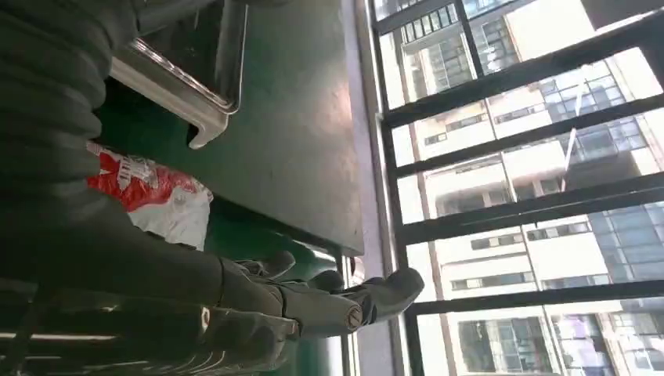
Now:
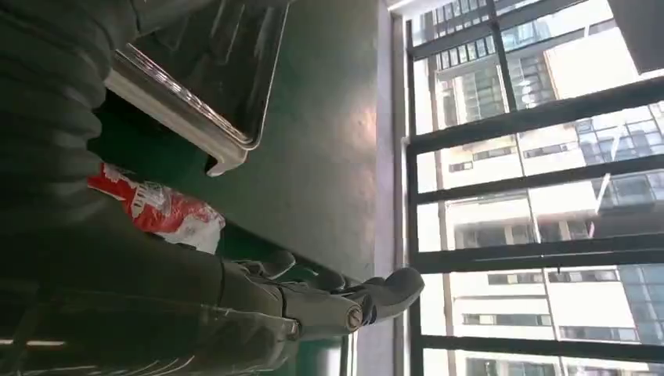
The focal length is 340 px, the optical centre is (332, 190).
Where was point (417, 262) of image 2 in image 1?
[403, 234]
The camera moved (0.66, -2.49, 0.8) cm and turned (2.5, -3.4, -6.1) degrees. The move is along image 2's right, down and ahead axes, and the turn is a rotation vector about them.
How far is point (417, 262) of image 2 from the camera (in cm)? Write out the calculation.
Match in image 1: (403, 234)
Lens distortion: small
Corrected for the turn = (403, 234) rotated by (-2.5, 3.4, 6.1) degrees = (419, 258)
Parallax in y = 258 - 262 = -4 px, too small to triangulate
Depth by eye ≈ 282.4 cm
